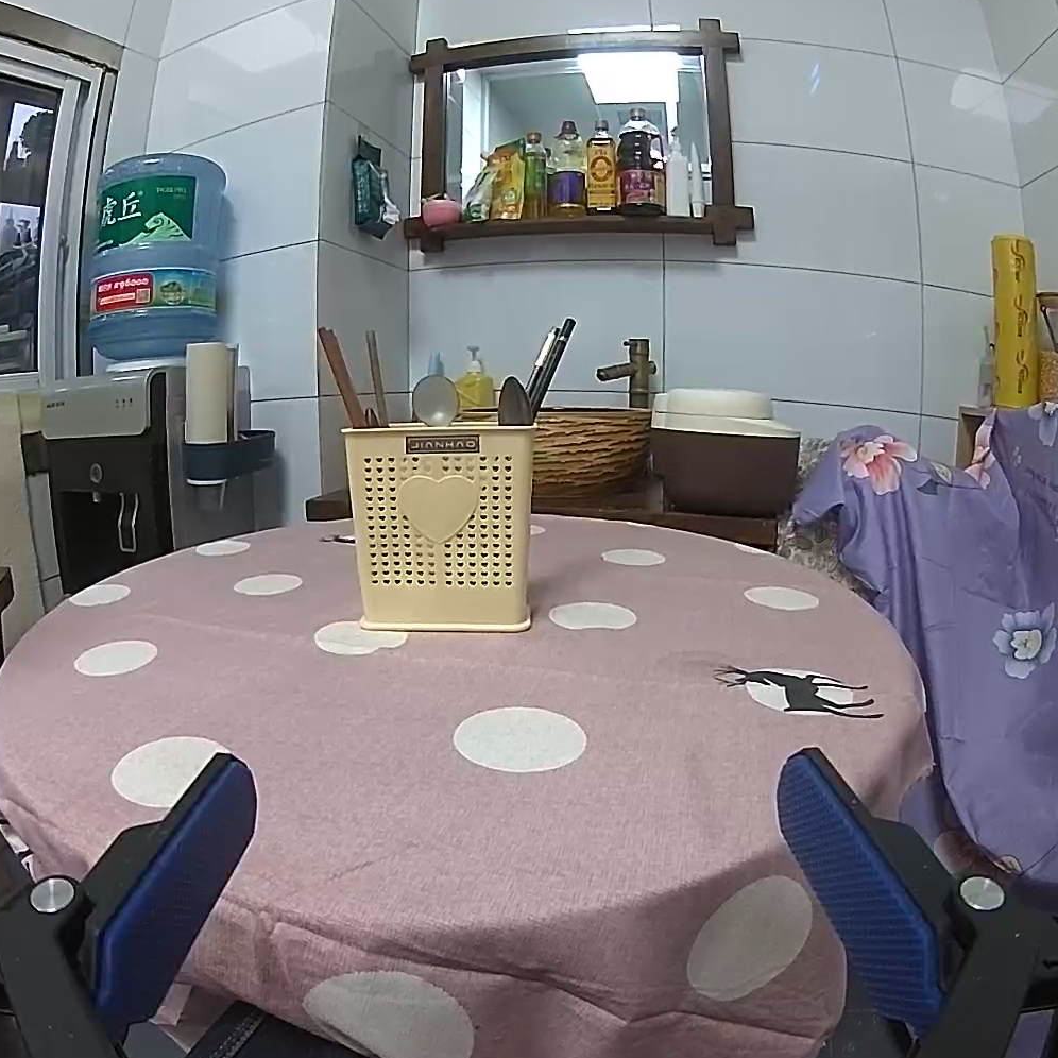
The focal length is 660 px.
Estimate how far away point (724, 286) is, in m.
1.26
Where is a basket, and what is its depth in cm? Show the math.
Position in the image: (440, 500)
Edge pixels: (355, 525), (529, 527)
Size in pixels = sqrt((529 - 355)^2 + (527 - 525)^2) = 174 px
True size ≈ 13.0 cm
Depth = focal length * true size / size in pixels = 660 * 13.0 / 174 = 49.3 cm
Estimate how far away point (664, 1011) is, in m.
0.22
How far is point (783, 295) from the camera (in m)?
1.24
